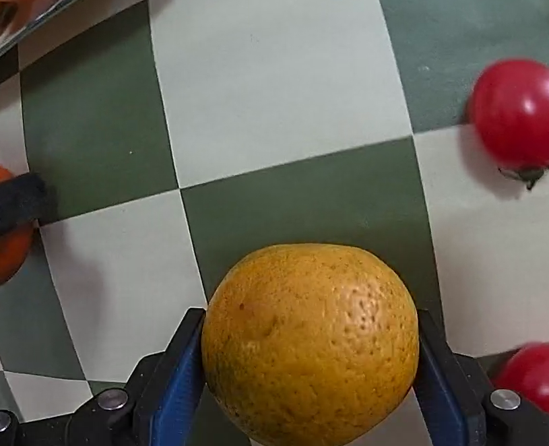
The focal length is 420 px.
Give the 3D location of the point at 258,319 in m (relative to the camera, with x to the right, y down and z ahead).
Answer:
(-0.004, 0.020, 0.087)

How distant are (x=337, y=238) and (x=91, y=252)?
0.103 meters

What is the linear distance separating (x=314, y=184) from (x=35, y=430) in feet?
0.345

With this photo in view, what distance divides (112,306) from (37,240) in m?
0.052

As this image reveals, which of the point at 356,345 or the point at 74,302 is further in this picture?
the point at 74,302

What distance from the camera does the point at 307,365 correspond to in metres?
0.080

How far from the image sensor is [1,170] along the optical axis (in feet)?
0.485

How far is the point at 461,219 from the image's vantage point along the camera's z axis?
0.389ft

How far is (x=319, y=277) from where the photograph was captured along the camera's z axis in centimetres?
8.8

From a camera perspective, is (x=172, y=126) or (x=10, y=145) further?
(x=10, y=145)

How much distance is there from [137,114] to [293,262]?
0.302 feet

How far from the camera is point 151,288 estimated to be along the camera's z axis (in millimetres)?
156

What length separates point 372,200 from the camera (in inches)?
4.97

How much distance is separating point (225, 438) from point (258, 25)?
0.160 meters

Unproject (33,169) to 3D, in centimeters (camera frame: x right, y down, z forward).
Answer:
(-11.2, -2.4, 16.8)

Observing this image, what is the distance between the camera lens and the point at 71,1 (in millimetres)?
116

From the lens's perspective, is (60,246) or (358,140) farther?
(60,246)

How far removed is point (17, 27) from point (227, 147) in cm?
11.6

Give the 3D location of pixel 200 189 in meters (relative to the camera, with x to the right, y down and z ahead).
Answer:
(-0.026, -0.011, 0.143)

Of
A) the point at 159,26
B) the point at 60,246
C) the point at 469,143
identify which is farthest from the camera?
the point at 60,246

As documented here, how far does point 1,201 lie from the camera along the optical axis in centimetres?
12.7

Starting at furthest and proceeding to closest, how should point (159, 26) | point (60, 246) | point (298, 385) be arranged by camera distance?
point (60, 246)
point (159, 26)
point (298, 385)

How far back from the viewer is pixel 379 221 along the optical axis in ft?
0.415
